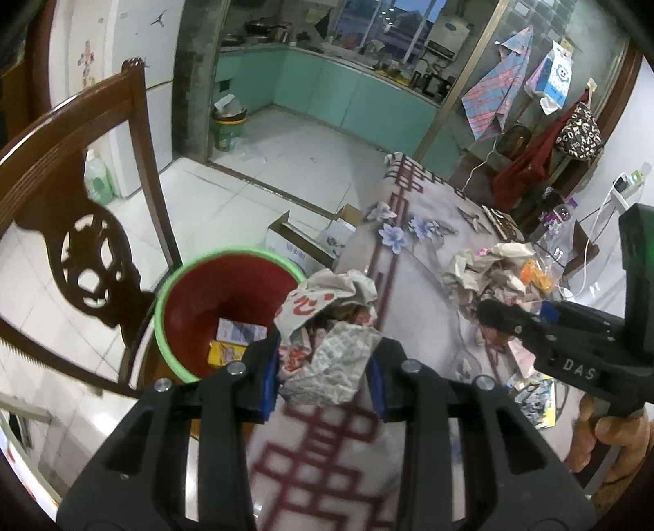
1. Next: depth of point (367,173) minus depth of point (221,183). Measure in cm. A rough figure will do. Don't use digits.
Fifty-nine centimetres
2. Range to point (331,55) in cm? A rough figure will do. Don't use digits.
Two hundred two centimetres
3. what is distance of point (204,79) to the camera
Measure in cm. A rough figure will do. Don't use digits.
One hundred nine centimetres
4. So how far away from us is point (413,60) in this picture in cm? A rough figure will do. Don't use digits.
Two hundred four centimetres
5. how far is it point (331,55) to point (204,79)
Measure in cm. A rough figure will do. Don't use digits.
One hundred sixty centimetres
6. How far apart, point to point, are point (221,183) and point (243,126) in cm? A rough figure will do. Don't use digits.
Eighty-nine centimetres
